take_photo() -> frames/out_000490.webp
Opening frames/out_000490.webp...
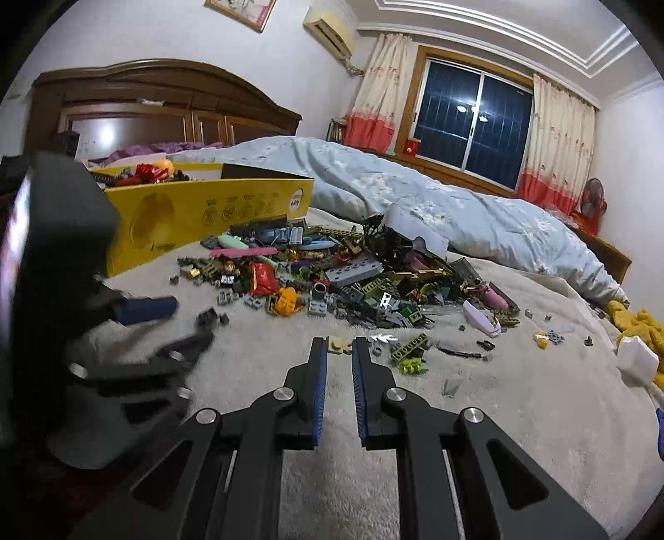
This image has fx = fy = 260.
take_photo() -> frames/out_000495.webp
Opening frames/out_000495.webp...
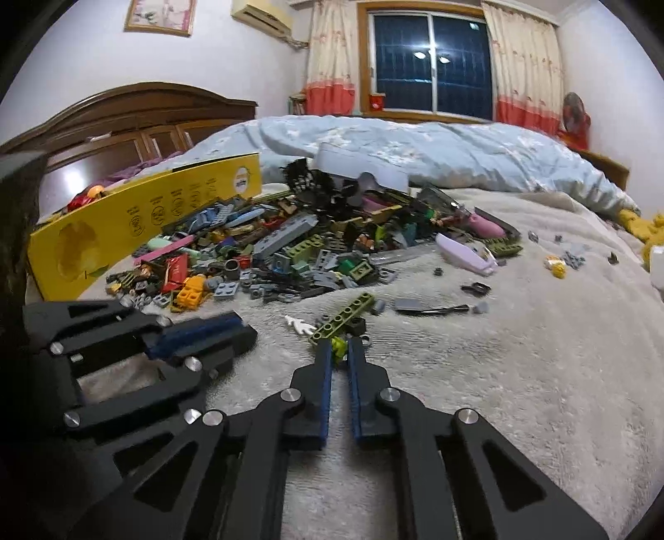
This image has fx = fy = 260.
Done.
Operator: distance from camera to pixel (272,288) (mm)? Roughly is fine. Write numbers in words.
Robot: one hundred sixty-nine millimetres
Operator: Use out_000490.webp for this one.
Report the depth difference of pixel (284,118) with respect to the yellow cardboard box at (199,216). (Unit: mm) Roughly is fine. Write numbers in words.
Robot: one thousand four hundred sixty-four millimetres
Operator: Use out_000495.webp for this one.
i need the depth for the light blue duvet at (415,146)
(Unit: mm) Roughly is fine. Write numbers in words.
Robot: five hundred sixty millimetres
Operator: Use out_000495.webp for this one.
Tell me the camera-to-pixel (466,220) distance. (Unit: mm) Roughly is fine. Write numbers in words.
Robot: two hundred forty-six millimetres
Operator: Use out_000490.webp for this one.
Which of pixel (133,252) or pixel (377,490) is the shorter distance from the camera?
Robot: pixel (377,490)
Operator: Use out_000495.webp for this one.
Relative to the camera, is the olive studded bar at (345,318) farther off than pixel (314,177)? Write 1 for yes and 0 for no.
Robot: 0
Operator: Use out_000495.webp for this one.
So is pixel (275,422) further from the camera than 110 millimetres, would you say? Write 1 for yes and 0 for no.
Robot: 0
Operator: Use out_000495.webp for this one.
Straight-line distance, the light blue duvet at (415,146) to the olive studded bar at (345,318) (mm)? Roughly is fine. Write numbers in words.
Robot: five hundred eighty-two millimetres
